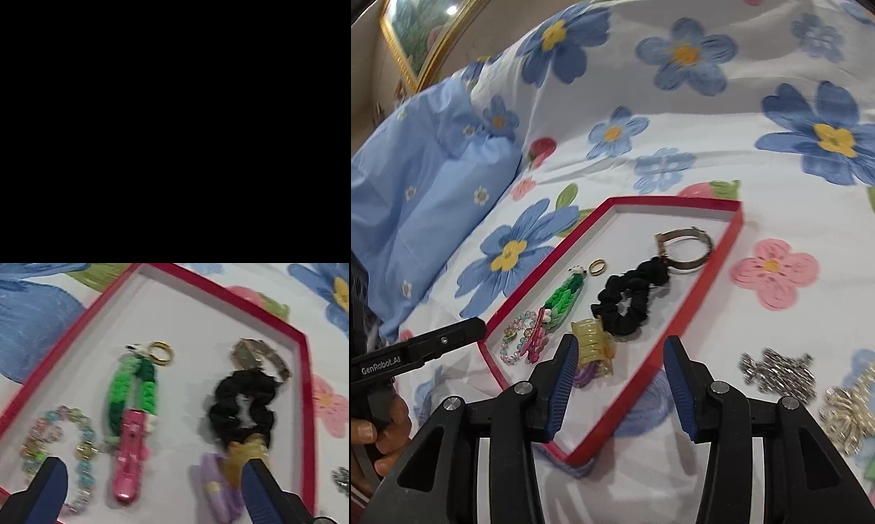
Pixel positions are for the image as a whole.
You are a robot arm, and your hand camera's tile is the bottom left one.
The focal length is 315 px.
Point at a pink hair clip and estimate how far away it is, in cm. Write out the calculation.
Position in the image: (129, 460)
Endpoints: (121, 503), (141, 409)
Apparent size = sqrt((141 - 121)^2 + (503 - 409)^2) = 96 px
Physical size: about 6.0 cm
Depth = focal length * physical size / apparent size = 315 * 6.0 / 96 = 19.7 cm
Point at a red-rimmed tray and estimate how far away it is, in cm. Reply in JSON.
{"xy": [305, 404], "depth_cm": 27.3}
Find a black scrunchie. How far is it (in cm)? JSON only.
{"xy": [240, 407], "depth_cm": 24.3}
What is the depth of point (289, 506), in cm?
8.3
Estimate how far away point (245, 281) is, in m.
0.384
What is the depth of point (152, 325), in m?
0.288
